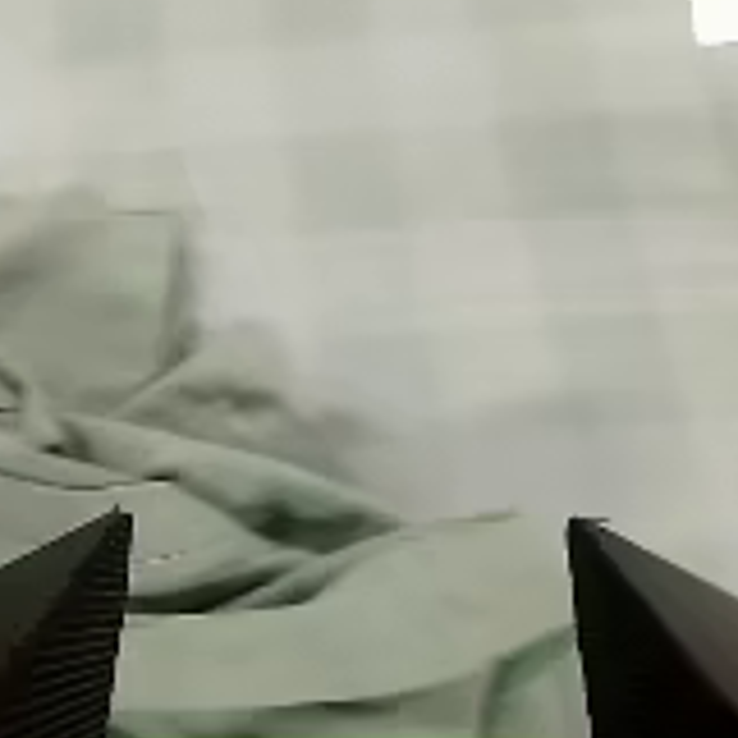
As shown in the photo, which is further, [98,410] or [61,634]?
[98,410]

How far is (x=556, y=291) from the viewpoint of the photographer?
1.228ft

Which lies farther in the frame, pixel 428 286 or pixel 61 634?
pixel 428 286

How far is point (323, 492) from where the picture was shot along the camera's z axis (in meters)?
0.339

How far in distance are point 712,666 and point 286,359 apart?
291mm

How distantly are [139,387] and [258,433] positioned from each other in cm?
4.3

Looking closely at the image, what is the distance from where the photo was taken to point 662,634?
3.52 inches

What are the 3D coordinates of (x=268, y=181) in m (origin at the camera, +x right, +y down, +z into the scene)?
(-0.036, -0.066, 0.390)

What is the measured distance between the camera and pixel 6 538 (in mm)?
340

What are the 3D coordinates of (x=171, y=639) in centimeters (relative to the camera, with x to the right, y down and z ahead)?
(-5.8, 7.9, 32.1)

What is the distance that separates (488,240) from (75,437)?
153 mm

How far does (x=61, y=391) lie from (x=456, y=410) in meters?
0.129

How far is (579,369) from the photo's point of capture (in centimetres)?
36.5

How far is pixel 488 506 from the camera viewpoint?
0.350 metres

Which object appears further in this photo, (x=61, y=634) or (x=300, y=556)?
(x=300, y=556)

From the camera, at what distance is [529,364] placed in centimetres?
36.6

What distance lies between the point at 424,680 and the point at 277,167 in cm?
18.3

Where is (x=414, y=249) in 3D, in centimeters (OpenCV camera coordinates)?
(1.6, -4.1, 38.0)

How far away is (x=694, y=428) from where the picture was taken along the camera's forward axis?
1.171 feet

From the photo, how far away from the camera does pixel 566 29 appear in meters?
0.409

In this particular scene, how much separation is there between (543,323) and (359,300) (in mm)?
62
